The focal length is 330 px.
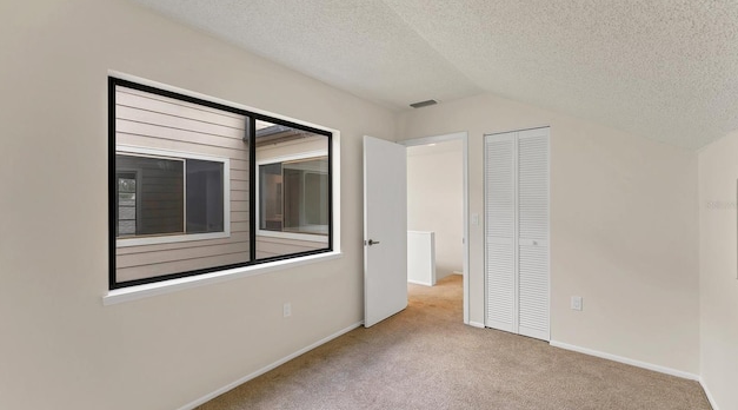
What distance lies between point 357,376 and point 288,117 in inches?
85.9

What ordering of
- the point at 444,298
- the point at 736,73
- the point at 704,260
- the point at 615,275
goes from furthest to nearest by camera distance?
the point at 444,298, the point at 615,275, the point at 704,260, the point at 736,73

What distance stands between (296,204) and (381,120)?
1.43 metres

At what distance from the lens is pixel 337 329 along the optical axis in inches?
131

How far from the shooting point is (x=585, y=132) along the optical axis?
294 cm

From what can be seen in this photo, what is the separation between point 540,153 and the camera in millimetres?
3196

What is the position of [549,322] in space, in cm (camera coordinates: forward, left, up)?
(313, -171, -111)

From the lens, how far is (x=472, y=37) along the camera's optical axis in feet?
6.18

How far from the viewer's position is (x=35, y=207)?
1.59 meters

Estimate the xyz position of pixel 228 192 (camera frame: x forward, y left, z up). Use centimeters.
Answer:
(267, 114, 10)

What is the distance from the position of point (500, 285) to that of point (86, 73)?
367cm

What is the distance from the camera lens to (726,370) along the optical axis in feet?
6.40

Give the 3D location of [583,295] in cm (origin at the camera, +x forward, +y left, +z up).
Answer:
(295, -191, -80)

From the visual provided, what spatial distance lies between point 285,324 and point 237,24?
7.47 feet

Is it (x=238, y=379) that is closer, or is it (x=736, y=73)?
(x=736, y=73)

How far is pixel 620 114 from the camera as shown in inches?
89.6

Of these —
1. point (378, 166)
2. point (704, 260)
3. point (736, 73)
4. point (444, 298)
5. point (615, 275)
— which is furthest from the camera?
point (444, 298)

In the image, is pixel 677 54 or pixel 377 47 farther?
pixel 377 47

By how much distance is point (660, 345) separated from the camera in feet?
8.56

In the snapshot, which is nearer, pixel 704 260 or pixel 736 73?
pixel 736 73

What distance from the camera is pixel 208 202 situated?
2.64 meters

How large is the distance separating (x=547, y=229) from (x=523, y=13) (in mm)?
2266

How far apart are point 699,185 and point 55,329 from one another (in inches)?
166
